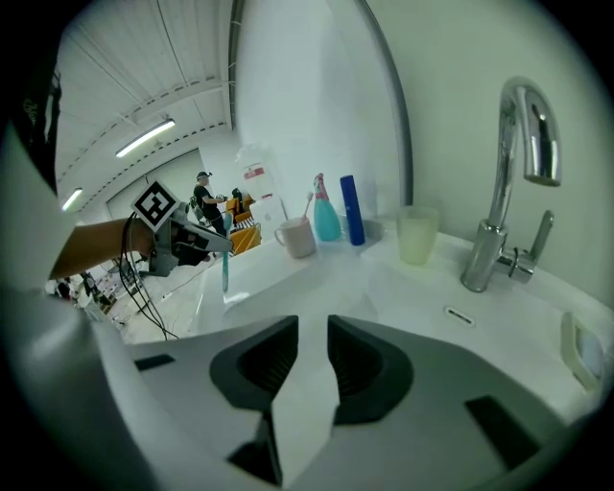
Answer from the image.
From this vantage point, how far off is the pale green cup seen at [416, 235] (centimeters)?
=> 21.4 cm.
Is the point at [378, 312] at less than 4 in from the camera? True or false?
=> False.
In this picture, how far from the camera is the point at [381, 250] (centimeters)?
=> 31.2 cm.
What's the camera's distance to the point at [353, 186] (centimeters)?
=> 31.8 cm.
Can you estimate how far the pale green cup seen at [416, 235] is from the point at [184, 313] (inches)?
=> 99.1 in.
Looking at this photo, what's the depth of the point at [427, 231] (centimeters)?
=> 20.3 cm.
